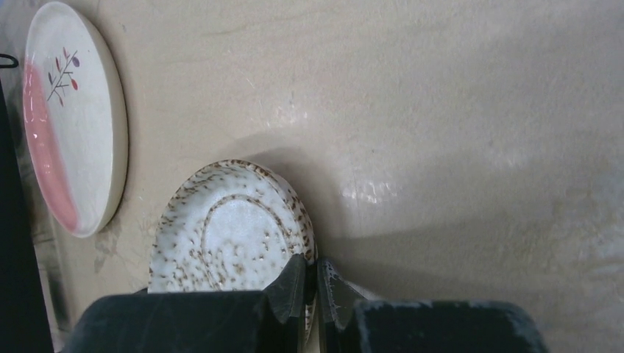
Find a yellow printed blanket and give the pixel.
No yellow printed blanket in this image
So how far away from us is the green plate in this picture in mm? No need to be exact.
No green plate visible
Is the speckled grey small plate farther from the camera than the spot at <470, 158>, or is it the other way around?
speckled grey small plate
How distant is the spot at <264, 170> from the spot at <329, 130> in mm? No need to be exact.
36
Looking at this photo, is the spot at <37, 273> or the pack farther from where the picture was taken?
Not in the image
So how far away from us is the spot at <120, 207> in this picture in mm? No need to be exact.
273
